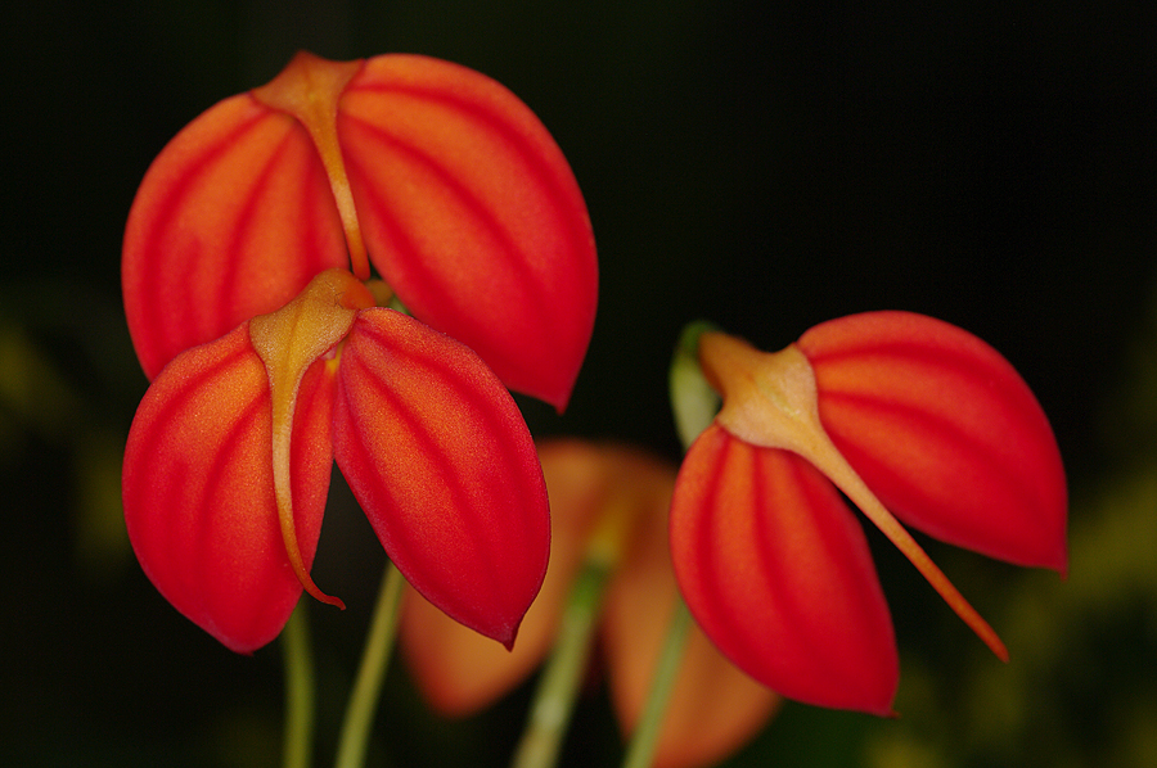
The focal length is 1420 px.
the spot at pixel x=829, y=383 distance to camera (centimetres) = 12.4
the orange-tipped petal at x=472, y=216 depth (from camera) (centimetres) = 11.9
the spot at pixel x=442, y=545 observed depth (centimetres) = 10.9
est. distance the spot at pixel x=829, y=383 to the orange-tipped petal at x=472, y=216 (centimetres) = 3.4
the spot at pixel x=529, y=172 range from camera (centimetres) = 11.8
